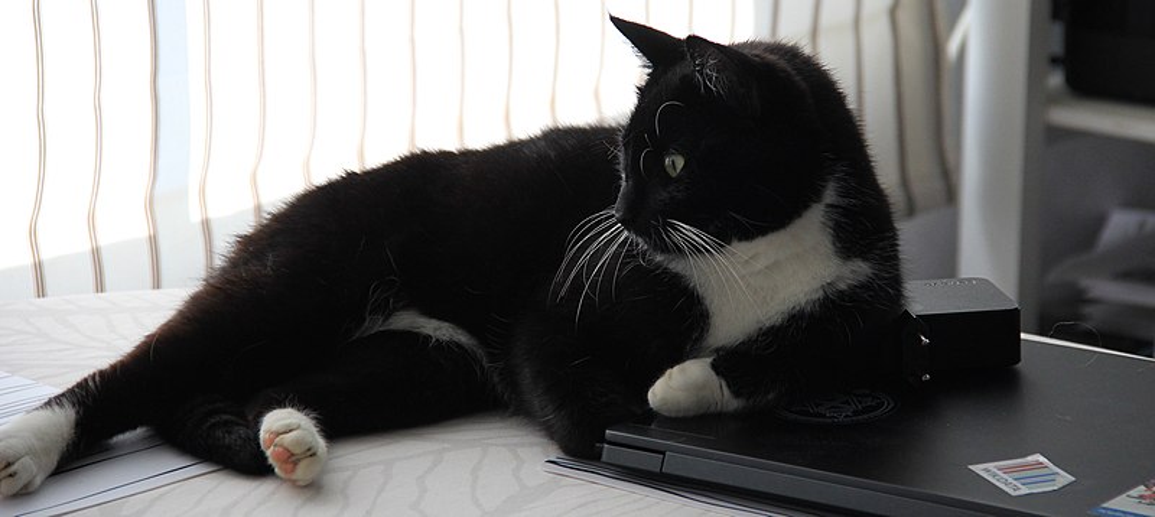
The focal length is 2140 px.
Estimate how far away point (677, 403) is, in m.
1.100
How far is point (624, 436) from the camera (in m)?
1.085
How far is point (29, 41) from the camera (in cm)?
139.6
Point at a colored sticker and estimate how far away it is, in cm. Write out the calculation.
Position in the image: (1024, 475)
Edges: (970, 468), (1073, 478)
Size in the image = sqrt((1073 - 970)^2 + (478 - 468)^2) = 103 px
Real size ≈ 4.9 cm
Distance = focal length * real size / size in the image = 2140 * 4.9 / 103 = 101.8 cm
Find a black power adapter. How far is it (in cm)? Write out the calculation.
Position in the image: (956, 328)
Edges: (898, 335), (1018, 319)
Size in the image = sqrt((1018 - 898)^2 + (335 - 319)^2) = 121 px
Real size ≈ 6.6 cm
Distance = focal length * real size / size in the image = 2140 * 6.6 / 121 = 116.7 cm
